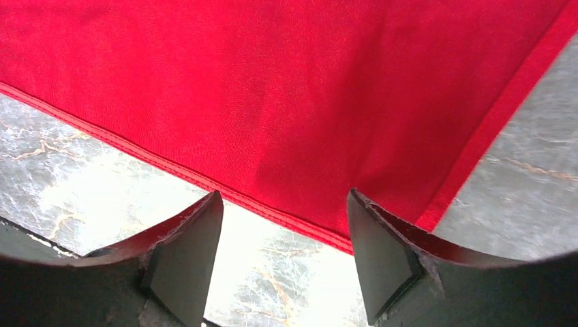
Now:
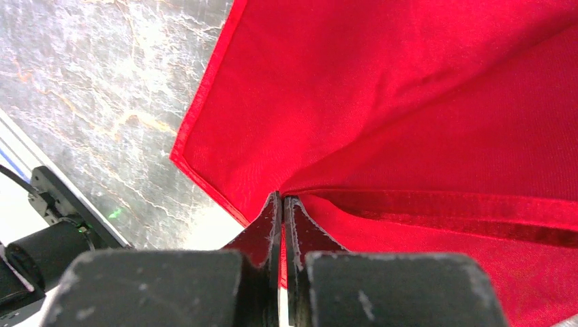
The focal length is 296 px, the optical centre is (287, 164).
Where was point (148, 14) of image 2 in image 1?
out of view
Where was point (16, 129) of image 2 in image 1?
out of view
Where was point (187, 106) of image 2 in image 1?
out of view
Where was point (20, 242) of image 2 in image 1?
out of view
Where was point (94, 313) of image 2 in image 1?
on the gripper
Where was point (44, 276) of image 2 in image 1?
out of view
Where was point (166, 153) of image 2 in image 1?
out of view
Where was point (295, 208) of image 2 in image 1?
on the gripper
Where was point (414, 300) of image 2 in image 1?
on the gripper
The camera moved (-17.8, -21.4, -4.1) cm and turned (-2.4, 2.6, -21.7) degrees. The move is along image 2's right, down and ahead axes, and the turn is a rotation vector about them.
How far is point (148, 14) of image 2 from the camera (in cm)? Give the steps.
Match in image 1: out of view, so can't triangulate
Depth by eye ≈ 22.7 cm
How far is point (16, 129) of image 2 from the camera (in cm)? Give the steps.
Match in image 1: out of view, so can't triangulate
Depth by eye ≈ 35.4 cm
